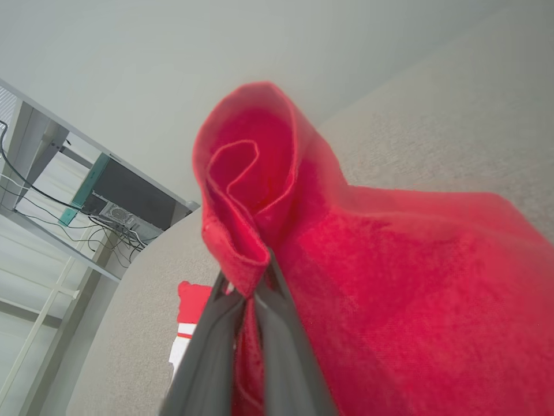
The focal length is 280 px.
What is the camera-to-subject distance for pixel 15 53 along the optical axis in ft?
1.805

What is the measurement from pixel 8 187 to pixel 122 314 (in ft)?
3.069

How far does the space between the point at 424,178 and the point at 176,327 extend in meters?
0.290

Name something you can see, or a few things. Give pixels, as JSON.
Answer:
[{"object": "red cloth", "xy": [368, 277]}]

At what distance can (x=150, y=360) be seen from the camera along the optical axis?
316 millimetres

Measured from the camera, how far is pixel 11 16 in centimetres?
48.8

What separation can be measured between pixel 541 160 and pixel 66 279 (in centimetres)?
258.9

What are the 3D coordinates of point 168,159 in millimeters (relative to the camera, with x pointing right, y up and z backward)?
(-295, 132, -758)

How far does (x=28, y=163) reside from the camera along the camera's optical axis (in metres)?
0.917

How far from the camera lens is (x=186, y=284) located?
0.351 metres

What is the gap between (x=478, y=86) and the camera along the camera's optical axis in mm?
226

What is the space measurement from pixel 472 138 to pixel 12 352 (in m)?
2.538

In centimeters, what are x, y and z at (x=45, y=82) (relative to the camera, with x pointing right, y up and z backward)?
(-51.7, 28.4, -59.8)

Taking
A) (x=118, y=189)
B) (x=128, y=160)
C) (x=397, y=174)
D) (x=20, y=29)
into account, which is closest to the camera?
(x=397, y=174)

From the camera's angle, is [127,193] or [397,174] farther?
[127,193]

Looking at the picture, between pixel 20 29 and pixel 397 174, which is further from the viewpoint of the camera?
pixel 20 29

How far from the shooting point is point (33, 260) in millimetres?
1867

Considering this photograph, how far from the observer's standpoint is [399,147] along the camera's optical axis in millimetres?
243
